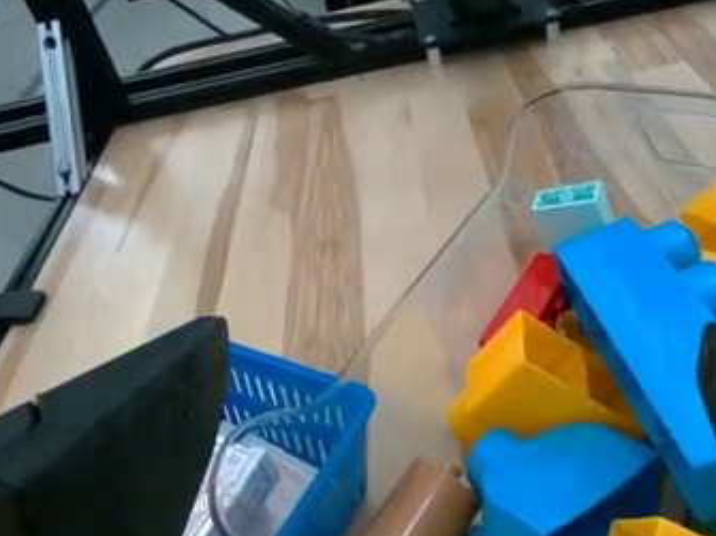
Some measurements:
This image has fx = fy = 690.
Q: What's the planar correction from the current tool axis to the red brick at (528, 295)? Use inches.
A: 1.9 inches to the right, then 3.3 inches down
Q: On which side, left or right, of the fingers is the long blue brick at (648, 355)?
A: right
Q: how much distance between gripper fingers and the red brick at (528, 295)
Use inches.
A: about 8.5 inches
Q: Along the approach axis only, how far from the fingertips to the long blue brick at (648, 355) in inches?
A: about 4.7 inches
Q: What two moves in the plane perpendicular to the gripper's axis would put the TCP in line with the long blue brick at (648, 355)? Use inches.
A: 3.0 inches to the right, then 2.9 inches down
